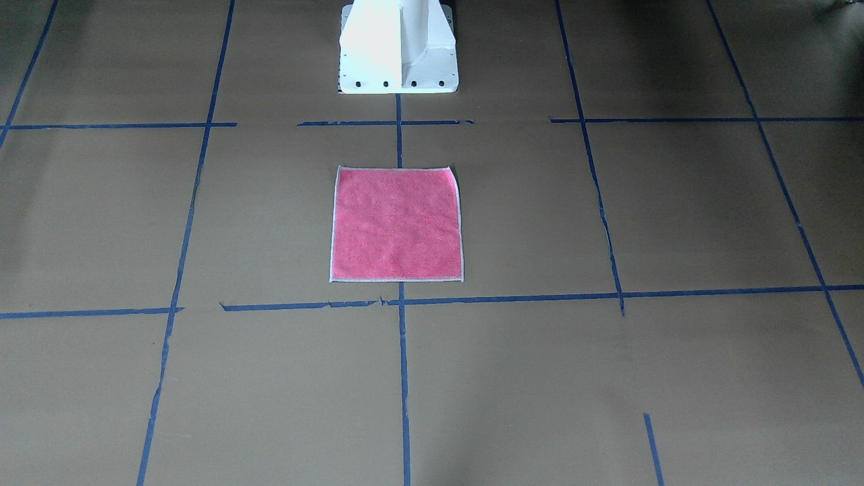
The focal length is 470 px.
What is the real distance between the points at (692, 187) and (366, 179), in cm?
67.1
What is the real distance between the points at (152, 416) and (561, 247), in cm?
76.0
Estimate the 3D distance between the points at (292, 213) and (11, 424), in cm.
54.3
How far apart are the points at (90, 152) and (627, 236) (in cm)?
108.3
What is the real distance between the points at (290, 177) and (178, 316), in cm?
32.6
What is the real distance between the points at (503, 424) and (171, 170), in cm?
79.1
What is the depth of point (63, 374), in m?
0.76
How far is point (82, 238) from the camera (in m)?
0.86
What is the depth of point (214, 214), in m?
0.89
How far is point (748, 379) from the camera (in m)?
0.81
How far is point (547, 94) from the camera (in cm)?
105.7
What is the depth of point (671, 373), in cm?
80.8
